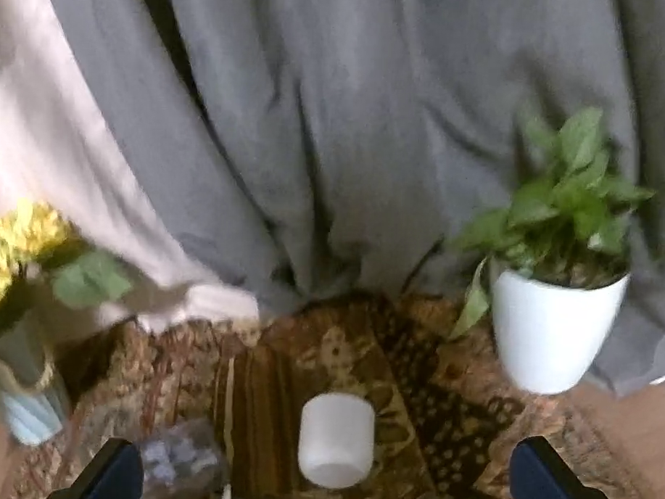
Give your best guess for how wide the plain white plastic cup at (336, 434) is. -> 63 mm
